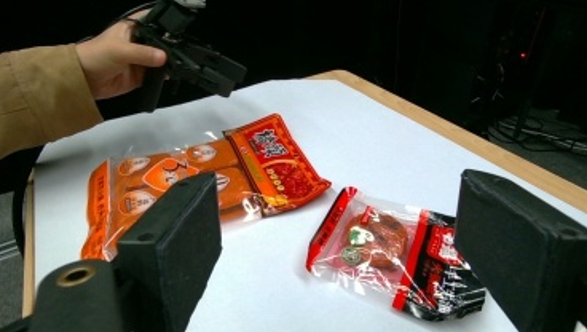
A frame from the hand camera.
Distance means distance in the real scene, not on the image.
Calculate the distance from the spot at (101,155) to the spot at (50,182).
Around 6.8 cm.
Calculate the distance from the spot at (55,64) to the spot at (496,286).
Around 48.4 cm.
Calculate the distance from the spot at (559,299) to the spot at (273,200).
Around 32.5 cm.
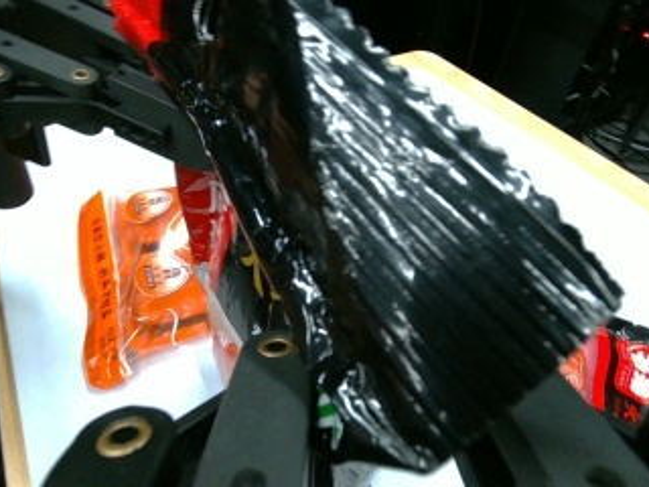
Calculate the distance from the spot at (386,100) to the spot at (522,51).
Around 161.5 cm.
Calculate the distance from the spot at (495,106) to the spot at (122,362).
Around 48.9 cm.
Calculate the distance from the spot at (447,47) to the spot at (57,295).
Around 146.5 cm.
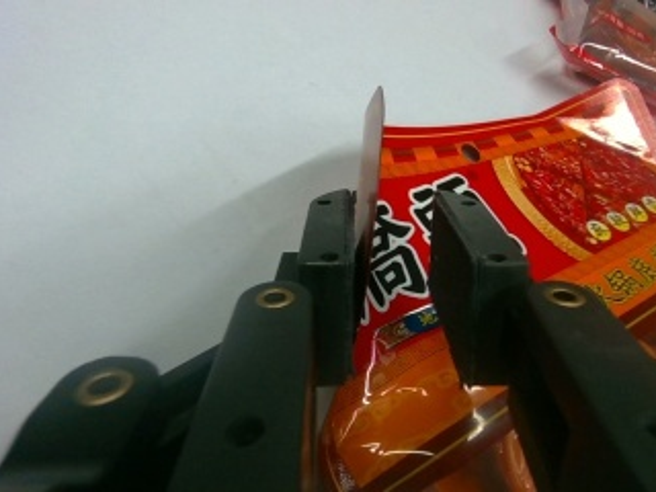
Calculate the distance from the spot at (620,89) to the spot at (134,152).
Around 18.5 cm.
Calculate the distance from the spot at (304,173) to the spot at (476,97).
Around 8.8 cm.
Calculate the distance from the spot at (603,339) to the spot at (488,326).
Around 2.0 cm.
